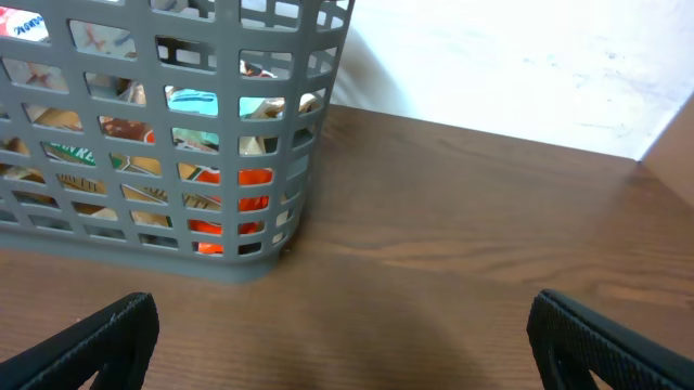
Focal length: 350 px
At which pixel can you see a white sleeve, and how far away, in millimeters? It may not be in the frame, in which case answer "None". None
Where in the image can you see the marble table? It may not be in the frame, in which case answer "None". None
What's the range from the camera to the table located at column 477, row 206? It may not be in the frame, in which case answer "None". 440 mm
